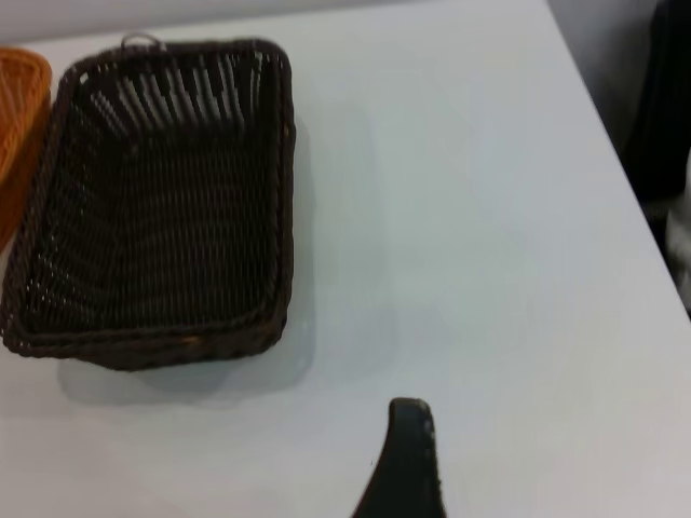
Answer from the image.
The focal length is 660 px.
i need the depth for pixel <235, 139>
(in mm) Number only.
638
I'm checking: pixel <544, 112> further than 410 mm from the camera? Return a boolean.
True
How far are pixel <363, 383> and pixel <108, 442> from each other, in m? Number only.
0.20
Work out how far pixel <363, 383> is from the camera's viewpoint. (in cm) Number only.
51
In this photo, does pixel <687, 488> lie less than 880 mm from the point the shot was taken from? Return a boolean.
True
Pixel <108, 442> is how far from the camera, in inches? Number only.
19
